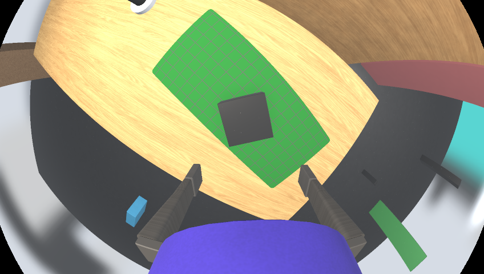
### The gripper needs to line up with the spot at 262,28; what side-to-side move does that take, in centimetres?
3.8 centimetres right.

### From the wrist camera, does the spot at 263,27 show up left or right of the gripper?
Right.

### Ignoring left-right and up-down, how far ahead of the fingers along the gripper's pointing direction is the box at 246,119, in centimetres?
24.2 centimetres.

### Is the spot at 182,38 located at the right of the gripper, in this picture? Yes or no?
No.

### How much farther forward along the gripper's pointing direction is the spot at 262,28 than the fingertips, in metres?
0.303 metres.

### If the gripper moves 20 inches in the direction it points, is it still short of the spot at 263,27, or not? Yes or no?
No.

